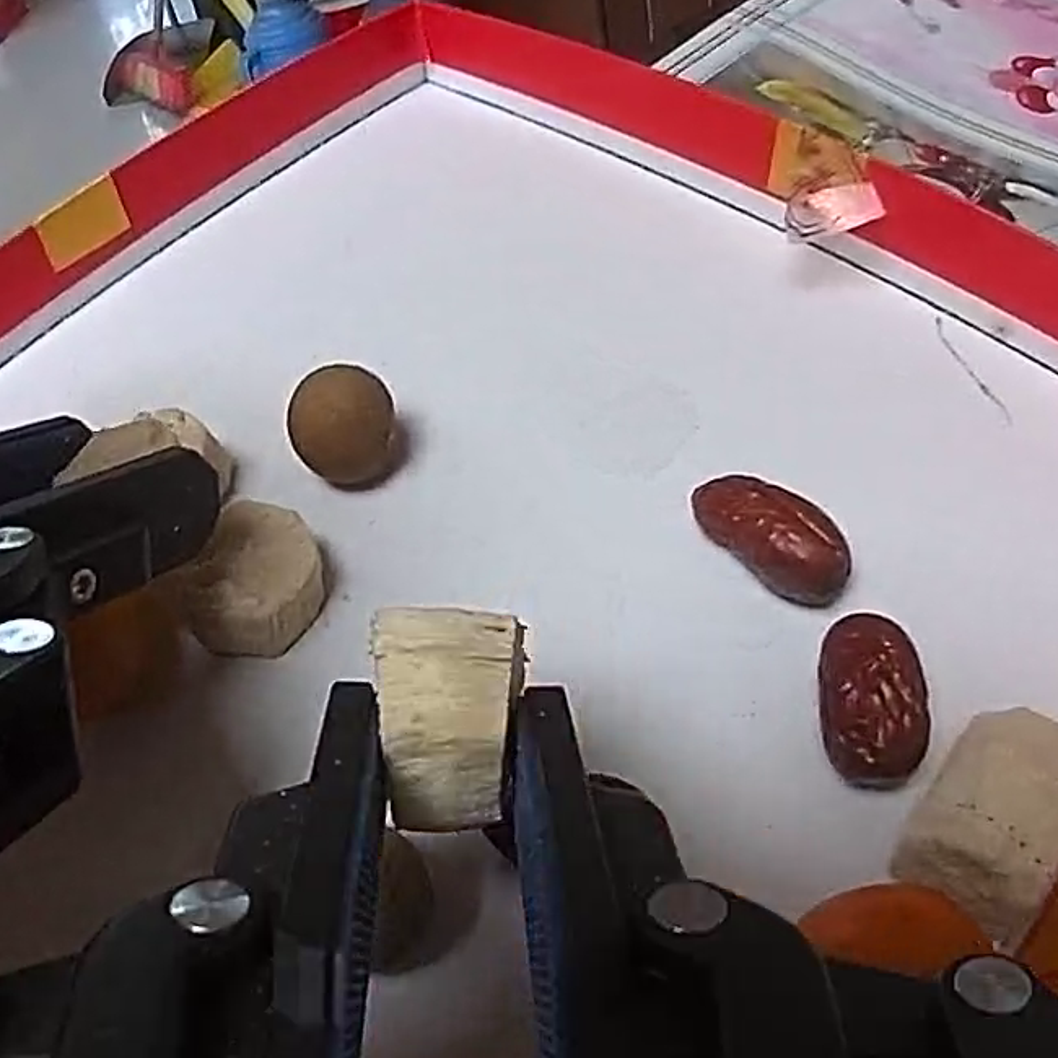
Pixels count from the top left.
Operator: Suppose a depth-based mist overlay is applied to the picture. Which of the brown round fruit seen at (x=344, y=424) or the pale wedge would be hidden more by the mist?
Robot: The brown round fruit
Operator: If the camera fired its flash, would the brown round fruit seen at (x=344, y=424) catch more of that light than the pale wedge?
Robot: No
